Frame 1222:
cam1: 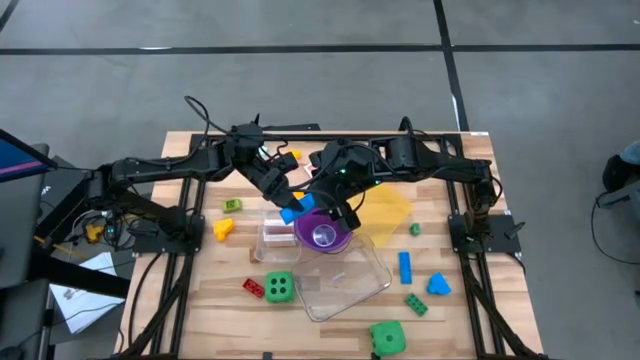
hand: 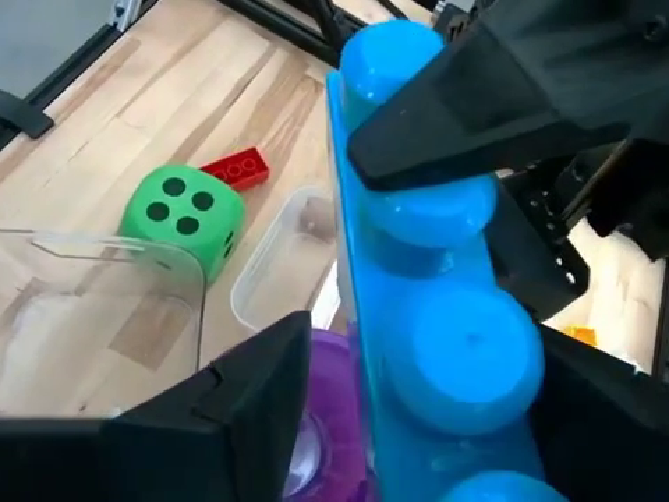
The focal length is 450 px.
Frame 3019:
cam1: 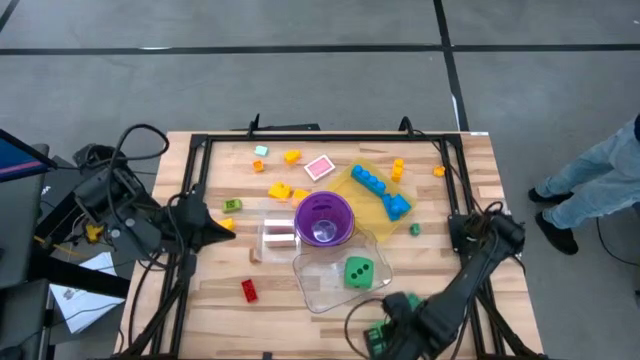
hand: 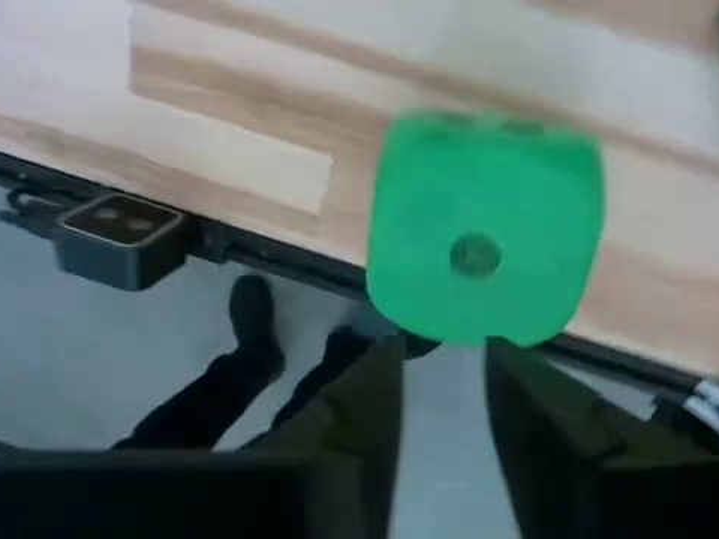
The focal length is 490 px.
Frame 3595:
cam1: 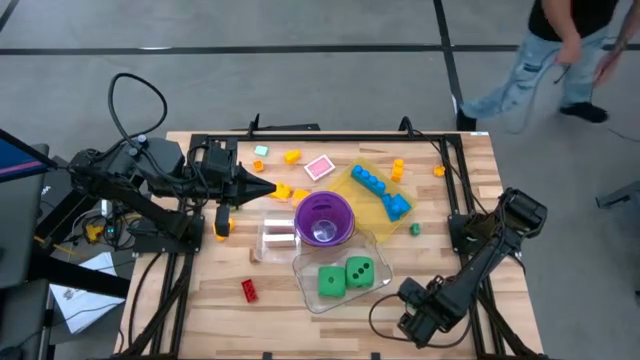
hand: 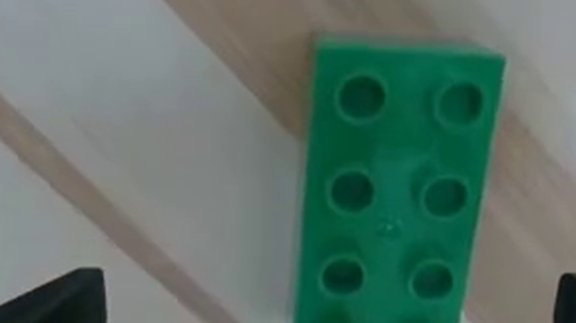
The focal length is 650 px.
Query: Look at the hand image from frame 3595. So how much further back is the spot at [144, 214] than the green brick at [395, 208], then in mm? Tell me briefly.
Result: It's 22 mm deeper.
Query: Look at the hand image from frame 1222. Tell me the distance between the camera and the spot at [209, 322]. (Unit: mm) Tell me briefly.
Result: Its depth is about 431 mm.
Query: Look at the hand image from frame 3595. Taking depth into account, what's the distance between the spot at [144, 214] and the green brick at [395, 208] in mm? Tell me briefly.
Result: They're about 54 mm apart.
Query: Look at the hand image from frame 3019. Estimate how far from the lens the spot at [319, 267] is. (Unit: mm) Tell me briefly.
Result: Around 275 mm.
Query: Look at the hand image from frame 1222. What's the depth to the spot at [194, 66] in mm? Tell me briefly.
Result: Estimated at 530 mm.
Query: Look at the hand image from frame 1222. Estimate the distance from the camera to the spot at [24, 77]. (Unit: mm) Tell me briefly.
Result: It's about 1399 mm away.
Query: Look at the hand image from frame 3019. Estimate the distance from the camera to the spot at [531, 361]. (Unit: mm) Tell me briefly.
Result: Estimated at 87 mm.
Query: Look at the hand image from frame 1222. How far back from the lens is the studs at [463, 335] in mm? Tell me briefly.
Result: 72 mm, roughly.
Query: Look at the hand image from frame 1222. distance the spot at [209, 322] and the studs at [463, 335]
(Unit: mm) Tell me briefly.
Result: Just about 387 mm.
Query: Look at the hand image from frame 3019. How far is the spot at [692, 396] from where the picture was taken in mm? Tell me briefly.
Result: Depth: 255 mm.
